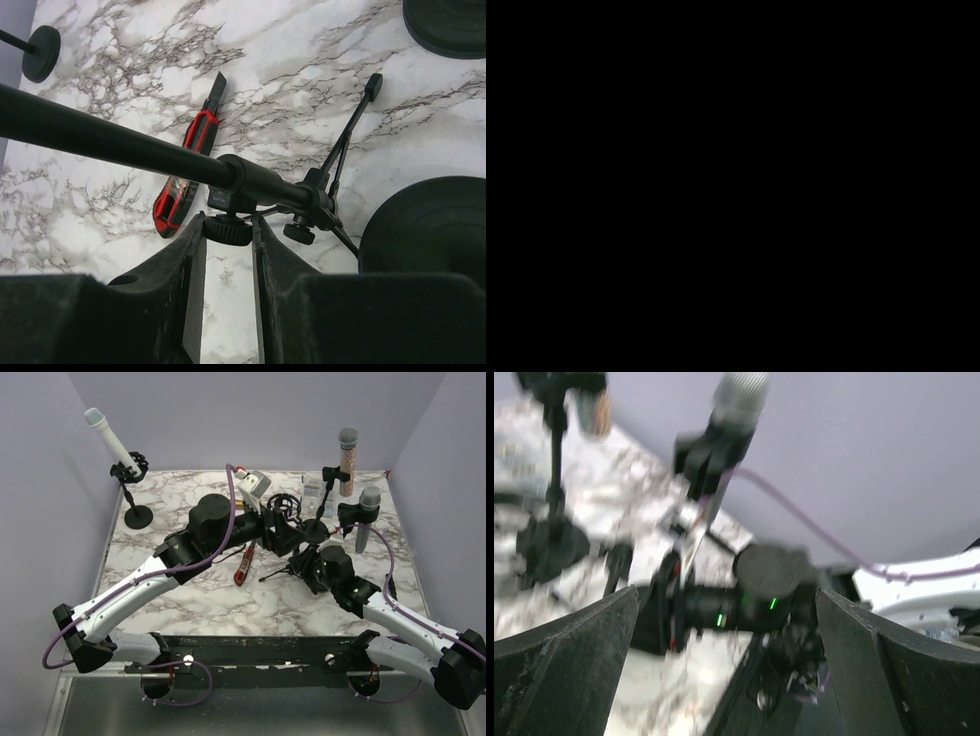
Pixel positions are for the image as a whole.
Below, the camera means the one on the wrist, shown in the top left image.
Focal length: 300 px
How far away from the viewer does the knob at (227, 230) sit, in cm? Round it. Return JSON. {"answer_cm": 13}
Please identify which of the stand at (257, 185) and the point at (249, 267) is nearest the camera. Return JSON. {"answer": "stand at (257, 185)"}
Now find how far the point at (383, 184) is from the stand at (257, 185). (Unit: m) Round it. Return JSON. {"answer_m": 0.15}
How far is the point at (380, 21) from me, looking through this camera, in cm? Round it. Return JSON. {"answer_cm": 26}
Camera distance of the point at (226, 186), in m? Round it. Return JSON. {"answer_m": 0.12}
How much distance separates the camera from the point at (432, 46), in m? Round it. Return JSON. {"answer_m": 0.23}
